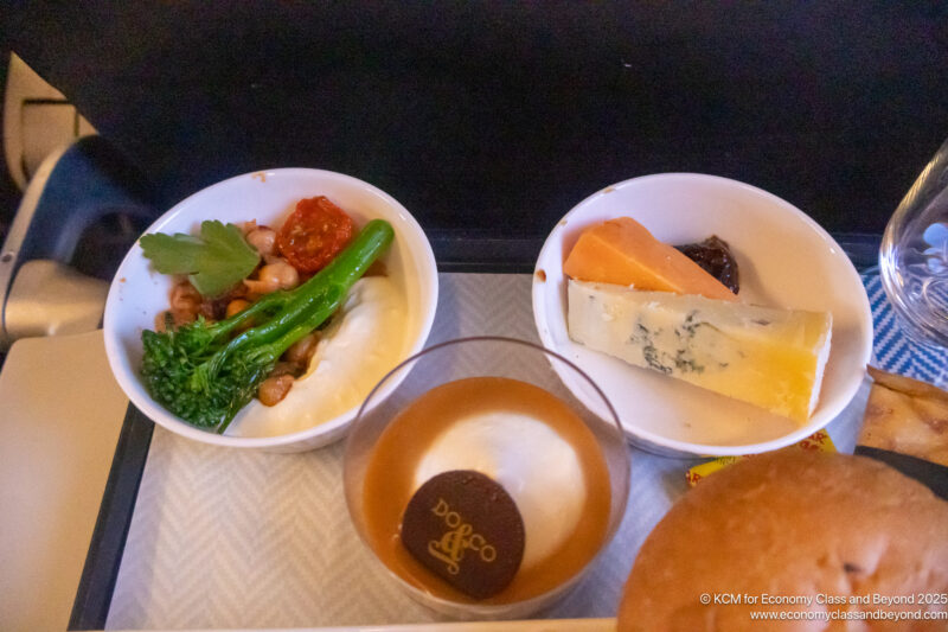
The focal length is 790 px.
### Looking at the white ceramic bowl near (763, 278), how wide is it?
Maybe 11.5 cm.

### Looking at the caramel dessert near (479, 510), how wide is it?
Maybe 7.0 cm.

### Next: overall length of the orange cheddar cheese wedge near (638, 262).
5.6 cm.

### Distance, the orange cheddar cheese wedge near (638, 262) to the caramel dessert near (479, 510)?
9.8 cm

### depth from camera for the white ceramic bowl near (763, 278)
That's 28.3 cm.

